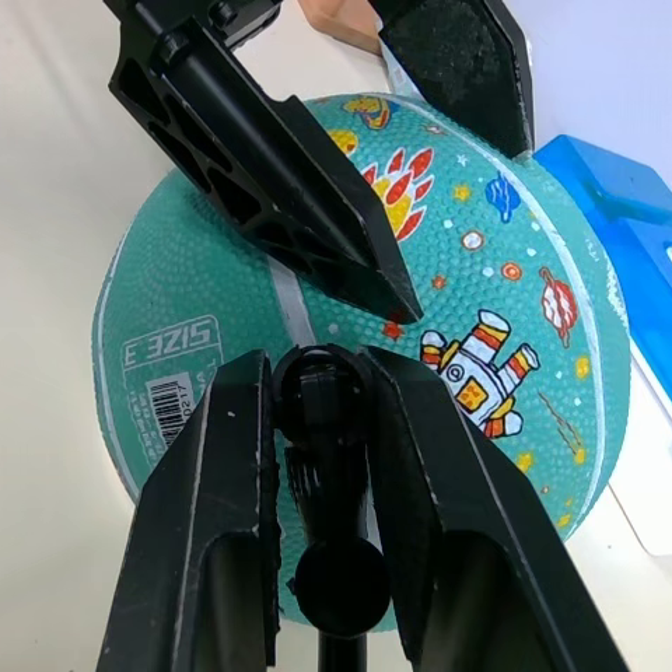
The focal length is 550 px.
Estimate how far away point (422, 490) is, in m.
0.064
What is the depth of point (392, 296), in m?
0.112
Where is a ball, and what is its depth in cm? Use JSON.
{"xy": [521, 329], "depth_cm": 11.5}
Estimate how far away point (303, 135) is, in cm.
11.2
